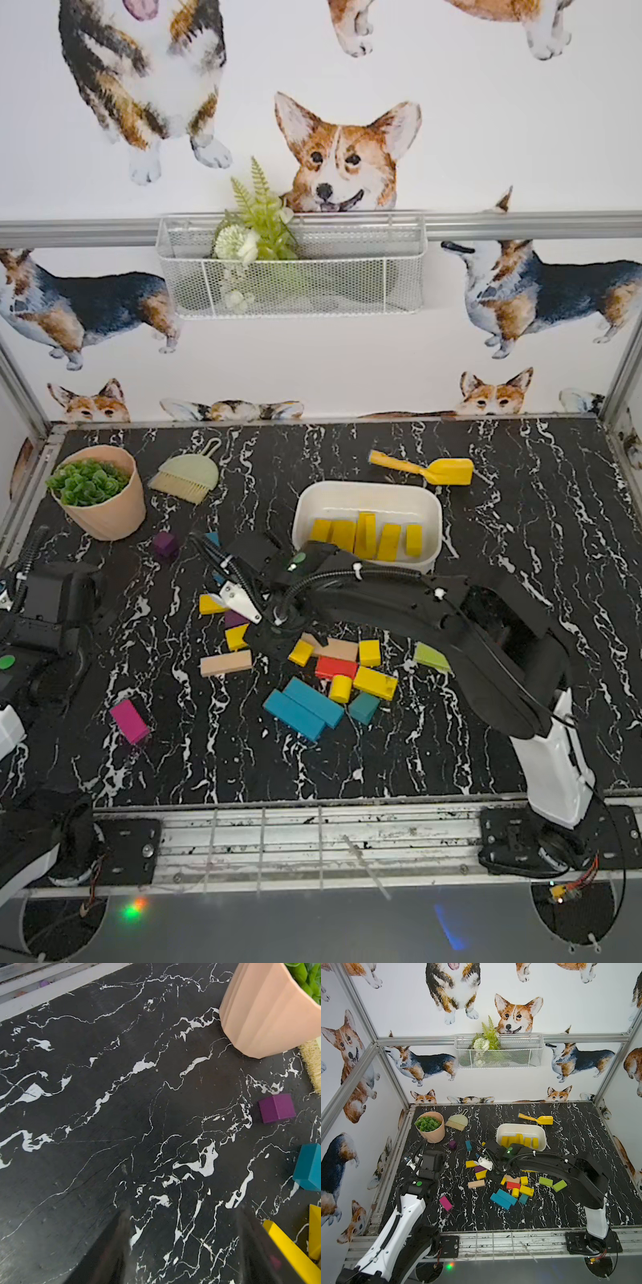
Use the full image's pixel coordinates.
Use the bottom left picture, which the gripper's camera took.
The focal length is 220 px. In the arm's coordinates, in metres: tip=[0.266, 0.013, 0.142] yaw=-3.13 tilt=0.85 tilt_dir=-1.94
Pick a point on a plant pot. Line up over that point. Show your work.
Plant pot: pixel (278, 1009)
Going straight down, the gripper lands at: (132, 1192)
Offset right in the image ≈ 0.113 m
Offset up in the image ≈ 0.160 m
Image right, in the arm's axes = (cos(yaw), sin(yaw)) = (cos(-3.13), sin(-3.13)) = (-1.000, -0.012)
Image up, in the arm's axes = (-sin(yaw), cos(yaw)) = (0.012, -1.000)
Move = offset right × image right + offset up × image up = 0.113 × (-1.000, -0.012) + 0.160 × (0.012, -1.000) = (-0.111, -0.161) m
Goal = tip + move = (0.266, 0.013) + (-0.111, -0.161) = (0.155, -0.148) m
Length of the move = √((-0.111)² + (-0.161)²) = 0.196 m
Lined up before moving (within 0.02 m)? 0.196 ≥ 0.02, so no
